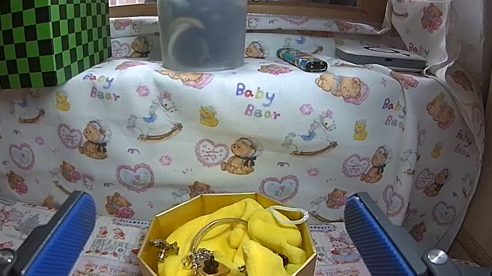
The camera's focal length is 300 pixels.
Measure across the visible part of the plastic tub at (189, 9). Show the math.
Real size ≈ 7.6 cm
Edges: (157, 11), (246, 7)
Size in the image = √((246 - 157)² + (11 - 7)²) = 89 px
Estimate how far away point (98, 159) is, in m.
0.25
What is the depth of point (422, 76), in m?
0.25
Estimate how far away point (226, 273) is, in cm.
18.1
